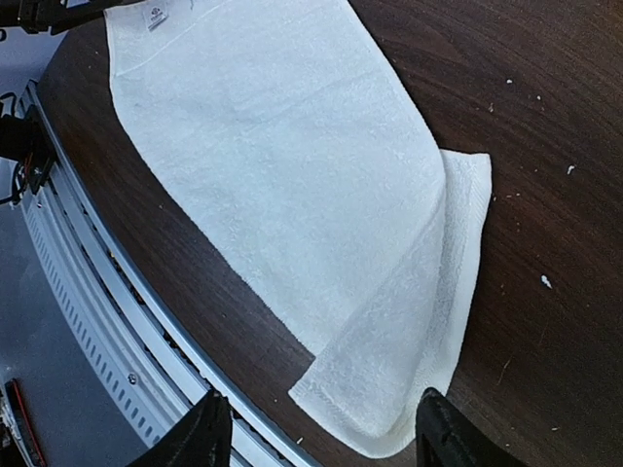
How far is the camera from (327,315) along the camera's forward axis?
0.193m

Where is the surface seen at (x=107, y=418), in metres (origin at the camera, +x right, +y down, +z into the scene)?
(-0.214, 0.192, 0.253)

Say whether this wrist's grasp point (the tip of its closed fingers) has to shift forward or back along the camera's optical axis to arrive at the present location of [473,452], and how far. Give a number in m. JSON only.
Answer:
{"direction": "back", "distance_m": 0.037}

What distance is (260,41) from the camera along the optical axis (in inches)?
9.13

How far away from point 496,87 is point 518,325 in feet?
0.472

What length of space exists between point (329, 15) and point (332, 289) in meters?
0.200

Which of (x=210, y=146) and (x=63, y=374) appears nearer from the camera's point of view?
(x=210, y=146)

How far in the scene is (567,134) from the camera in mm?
154

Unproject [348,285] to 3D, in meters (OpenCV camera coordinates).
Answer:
(0.018, 0.031, 0.190)

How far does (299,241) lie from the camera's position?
0.667 feet

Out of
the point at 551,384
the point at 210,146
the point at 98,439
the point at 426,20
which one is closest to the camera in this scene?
the point at 551,384

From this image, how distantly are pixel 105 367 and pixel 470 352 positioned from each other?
12.37 inches

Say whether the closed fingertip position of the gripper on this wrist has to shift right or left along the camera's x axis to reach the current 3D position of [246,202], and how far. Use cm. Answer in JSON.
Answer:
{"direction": "left", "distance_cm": 4.8}

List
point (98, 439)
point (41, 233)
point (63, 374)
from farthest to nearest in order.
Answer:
point (41, 233), point (63, 374), point (98, 439)

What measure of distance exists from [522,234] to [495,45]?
126mm

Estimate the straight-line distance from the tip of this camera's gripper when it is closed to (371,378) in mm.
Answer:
94

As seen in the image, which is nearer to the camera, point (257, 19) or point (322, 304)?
point (322, 304)

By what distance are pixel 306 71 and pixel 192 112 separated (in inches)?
4.01

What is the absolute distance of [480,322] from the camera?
0.541 ft

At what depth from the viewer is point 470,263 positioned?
0.168 metres

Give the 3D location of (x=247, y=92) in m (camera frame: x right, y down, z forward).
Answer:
(-0.051, -0.104, 0.229)

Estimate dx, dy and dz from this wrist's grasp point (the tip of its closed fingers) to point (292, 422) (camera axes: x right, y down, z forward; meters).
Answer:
(-0.018, 0.073, 0.103)

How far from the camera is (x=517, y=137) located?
166mm

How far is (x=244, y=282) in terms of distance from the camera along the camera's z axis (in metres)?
0.216

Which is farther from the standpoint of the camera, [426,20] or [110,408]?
[110,408]

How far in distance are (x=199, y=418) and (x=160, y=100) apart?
0.277 metres

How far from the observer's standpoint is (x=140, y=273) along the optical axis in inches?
9.95
